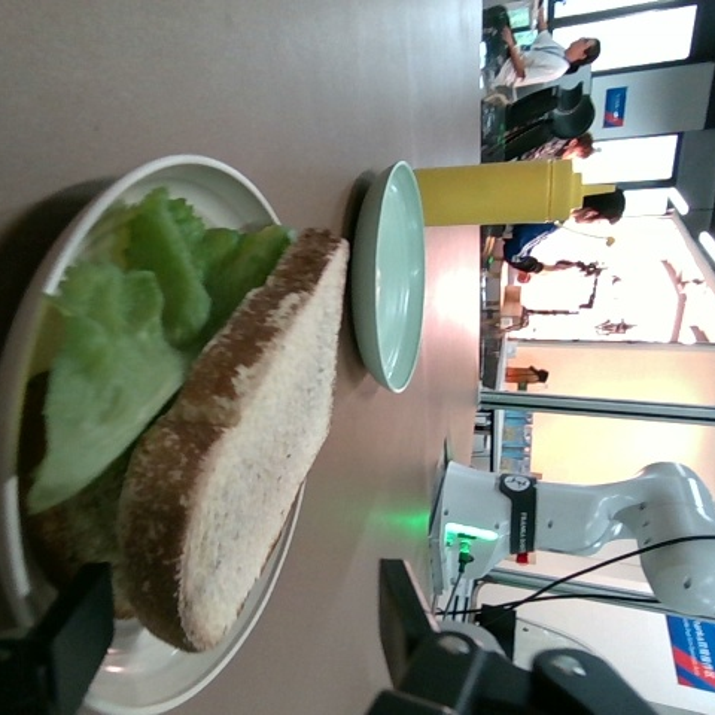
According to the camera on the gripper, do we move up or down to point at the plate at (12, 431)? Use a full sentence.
For the jaws to point directly at the plate at (12, 431), the camera frame direction is up.
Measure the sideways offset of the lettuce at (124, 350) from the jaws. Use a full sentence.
Taken left-right from the claw, the lettuce at (124, 350) is located 3.0 centimeters left.
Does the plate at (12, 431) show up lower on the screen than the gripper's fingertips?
No.
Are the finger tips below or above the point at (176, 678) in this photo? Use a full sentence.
The finger tips appear above the point at (176, 678) in the photo.
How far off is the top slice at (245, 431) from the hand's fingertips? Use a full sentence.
The top slice at (245, 431) lies roughly 4.5 centimeters from the fingertips.
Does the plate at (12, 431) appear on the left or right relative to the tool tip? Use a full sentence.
Horizontally, the plate at (12, 431) is offset from the gripper to the left.
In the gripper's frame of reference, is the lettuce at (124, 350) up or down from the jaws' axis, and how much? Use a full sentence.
The vertical component of the lettuce at (124, 350)'s offset from the gripper axis, in the wrist image, is 6.7 centimeters up.
